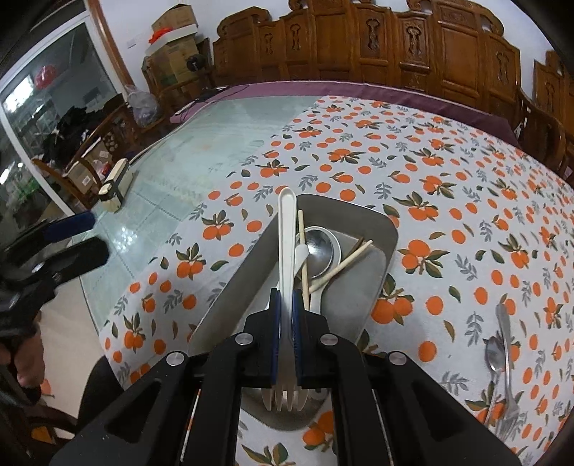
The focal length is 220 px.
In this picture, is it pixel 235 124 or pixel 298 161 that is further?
pixel 235 124

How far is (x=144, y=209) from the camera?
1.367 ft

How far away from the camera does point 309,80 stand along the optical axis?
3.534ft

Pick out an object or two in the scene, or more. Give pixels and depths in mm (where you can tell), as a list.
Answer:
- white plastic fork [287,233]: 145 mm
- metal spoon [323,251]: 224 mm
- grey metal tray [359,212]: 213 mm
- metal fork [508,358]

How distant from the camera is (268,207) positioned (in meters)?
0.315

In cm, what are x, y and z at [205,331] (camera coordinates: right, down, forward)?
(-7.2, 8.1, 17.8)

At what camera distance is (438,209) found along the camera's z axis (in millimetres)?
247

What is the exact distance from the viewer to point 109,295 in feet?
0.975

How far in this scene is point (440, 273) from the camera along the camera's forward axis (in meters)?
0.201

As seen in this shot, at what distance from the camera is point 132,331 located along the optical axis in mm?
241

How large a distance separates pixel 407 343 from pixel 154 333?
294mm

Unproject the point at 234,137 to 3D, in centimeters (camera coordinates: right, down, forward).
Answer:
(-12.7, -26.0, 49.8)

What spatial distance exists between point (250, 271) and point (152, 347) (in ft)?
0.567

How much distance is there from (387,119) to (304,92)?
0.704 m

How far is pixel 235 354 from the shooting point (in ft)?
0.228

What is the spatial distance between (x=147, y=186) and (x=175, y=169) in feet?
0.302

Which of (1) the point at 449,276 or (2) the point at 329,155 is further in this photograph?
(2) the point at 329,155

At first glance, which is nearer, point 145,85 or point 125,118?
point 125,118
